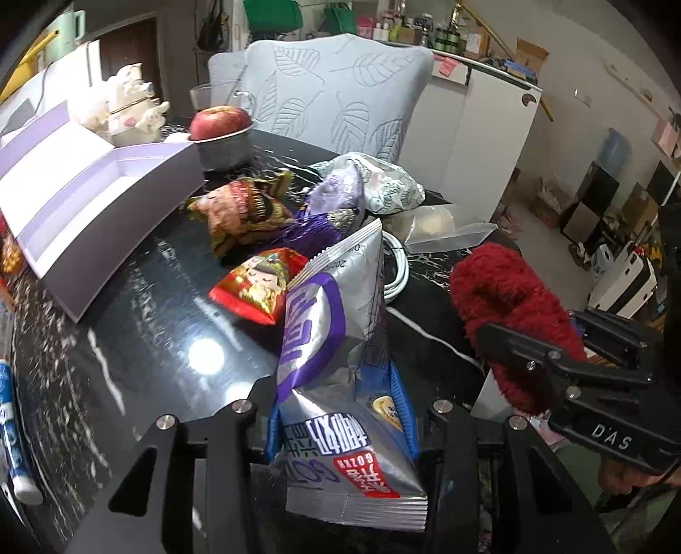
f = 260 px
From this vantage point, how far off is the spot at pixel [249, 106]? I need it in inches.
I'd say 12.8 inches.
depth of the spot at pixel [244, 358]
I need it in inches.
The camera is 5.8 inches from the spot at pixel [244, 358].
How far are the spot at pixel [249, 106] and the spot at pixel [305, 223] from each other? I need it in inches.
It's about 12.2 inches.
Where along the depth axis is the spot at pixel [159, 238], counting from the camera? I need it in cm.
About 20.7 centimetres.
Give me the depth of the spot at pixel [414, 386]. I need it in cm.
14.3 centimetres.
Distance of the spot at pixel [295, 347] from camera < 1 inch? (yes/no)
No.
